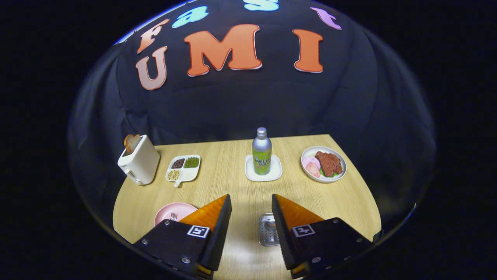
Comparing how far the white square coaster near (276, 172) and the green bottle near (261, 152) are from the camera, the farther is the white square coaster.
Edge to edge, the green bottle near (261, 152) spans two inches.
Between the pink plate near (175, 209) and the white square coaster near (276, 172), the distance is sixteen inches.
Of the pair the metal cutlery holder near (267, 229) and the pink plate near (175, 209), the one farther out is the pink plate.
